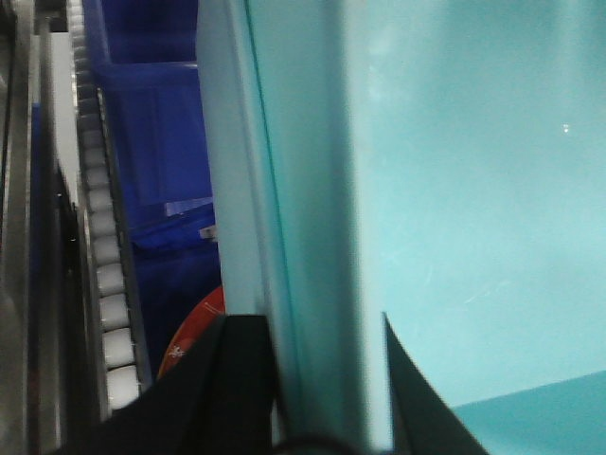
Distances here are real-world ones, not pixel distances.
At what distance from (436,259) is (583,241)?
8.8 centimetres

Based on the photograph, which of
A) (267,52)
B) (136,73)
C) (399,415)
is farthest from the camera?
(136,73)

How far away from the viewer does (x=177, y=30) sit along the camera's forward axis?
722 mm

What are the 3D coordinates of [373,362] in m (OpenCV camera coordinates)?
(0.013, 0.026, 0.078)

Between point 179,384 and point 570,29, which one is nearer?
point 179,384

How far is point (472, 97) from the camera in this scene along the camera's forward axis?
0.204 m

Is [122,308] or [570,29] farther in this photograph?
[122,308]

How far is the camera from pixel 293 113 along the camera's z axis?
91 mm

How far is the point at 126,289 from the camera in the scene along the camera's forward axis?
1.423ft

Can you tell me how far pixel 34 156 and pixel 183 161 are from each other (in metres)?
0.140

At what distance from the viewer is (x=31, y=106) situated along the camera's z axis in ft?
1.616

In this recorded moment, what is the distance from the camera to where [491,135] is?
0.692 feet

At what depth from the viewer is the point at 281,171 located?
0.323 ft

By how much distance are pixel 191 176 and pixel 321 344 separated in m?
0.466

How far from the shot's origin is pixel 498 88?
0.210 meters

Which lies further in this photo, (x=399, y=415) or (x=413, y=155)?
(x=413, y=155)

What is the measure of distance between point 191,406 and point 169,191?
19.73 inches

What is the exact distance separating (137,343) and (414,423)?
38.7cm

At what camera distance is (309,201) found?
8.8cm

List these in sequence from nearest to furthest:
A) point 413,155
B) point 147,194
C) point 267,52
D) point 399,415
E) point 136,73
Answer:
point 399,415 < point 267,52 < point 413,155 < point 136,73 < point 147,194

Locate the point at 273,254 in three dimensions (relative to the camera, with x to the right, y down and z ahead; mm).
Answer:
(-4, 10, 100)

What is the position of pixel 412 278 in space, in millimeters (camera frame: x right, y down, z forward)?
(50, 30, 196)

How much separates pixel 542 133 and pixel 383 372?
7.28 inches
